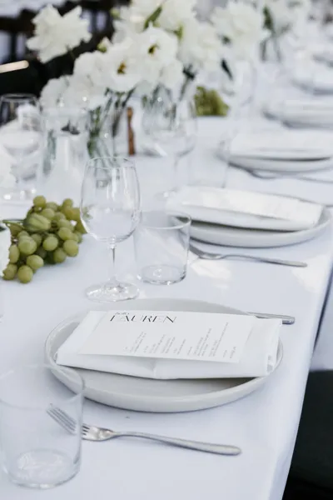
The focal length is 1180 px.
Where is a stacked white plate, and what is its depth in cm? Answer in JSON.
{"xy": [248, 217], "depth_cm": 184.8}
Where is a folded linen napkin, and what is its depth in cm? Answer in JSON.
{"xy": [171, 367], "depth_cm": 130.5}
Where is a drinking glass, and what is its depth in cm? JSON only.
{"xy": [111, 215], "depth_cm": 153.9}
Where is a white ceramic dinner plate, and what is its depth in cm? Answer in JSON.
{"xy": [148, 387], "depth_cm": 129.7}
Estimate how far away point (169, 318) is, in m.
1.417
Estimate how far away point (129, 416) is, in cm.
127.3
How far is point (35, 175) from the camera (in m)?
2.114
